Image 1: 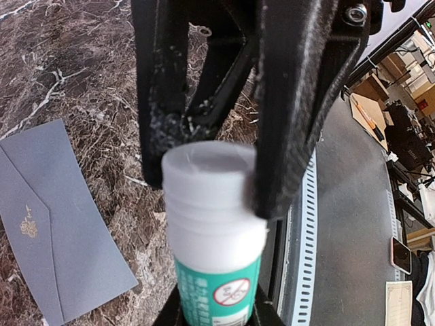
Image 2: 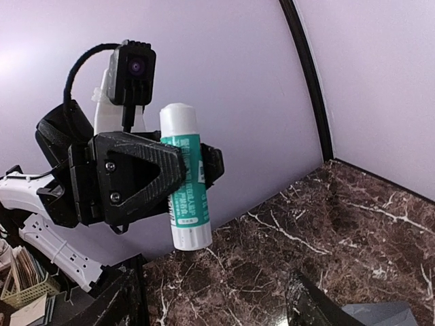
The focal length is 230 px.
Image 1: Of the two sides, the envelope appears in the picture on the left.
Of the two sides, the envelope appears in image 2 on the left.
